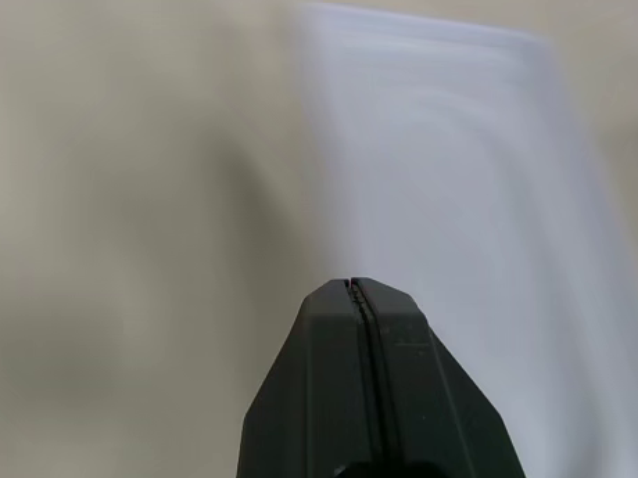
Question: Need depth of pixel 440,148 from the camera. Tell me briefly.
Answer: It's about 7.1 inches away.

Question: At what distance from the camera does pixel 608,468 appear? Tell me briefly.
Answer: 6.0 inches.

Question: camera distance: pixel 121,358 less than pixel 497,100? Answer yes or no.
Answer: yes

Question: Depth check: is pixel 348,370 in front of pixel 393,27 from the camera's point of view? Answer yes or no.
Answer: yes

Question: Judging from the image, how far is pixel 121,358 from pixel 348,370? Tell me briefly.
Answer: I'd say 2.9 inches.

Question: How far does the camera sit from pixel 597,327? Tell me briefly.
Answer: Close to 6.8 inches.

